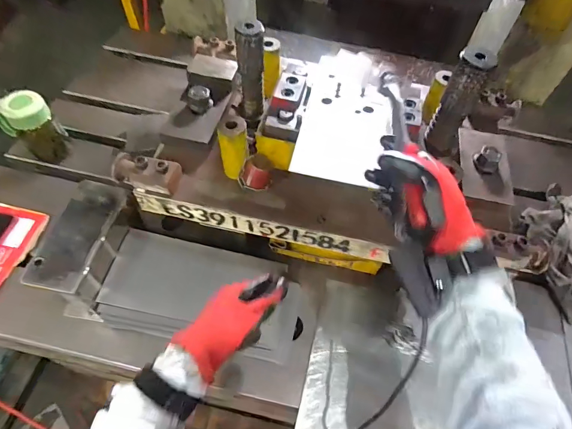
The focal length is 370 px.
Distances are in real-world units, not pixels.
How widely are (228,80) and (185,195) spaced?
0.769ft

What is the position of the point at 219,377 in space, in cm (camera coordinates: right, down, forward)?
(-9.9, 24.5, 55.7)

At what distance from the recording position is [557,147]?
0.850m

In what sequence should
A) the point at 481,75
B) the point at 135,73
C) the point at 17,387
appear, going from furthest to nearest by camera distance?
1. the point at 17,387
2. the point at 135,73
3. the point at 481,75

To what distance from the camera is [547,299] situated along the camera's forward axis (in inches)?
24.42

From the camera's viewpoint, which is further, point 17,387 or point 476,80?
point 17,387

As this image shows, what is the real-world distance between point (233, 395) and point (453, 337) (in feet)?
1.171

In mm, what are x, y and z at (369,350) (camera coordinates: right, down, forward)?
(127, 207, 551)

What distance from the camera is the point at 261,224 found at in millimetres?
554

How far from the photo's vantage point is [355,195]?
1.751ft

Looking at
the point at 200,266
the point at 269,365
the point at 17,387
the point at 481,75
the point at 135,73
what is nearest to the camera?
the point at 481,75

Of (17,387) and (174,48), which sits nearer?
(174,48)

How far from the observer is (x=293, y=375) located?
0.550 meters

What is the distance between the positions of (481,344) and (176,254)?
0.481m

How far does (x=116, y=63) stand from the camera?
3.192ft

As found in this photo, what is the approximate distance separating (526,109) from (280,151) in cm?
76.4

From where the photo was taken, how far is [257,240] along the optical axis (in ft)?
2.013

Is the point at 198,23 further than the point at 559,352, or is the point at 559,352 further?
the point at 198,23

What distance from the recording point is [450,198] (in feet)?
1.143

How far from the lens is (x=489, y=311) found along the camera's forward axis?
314 mm

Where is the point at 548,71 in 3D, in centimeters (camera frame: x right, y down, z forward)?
(62.5, -34.1, 84.2)

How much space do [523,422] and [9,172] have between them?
2.942ft

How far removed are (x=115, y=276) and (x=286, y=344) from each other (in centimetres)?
28.1
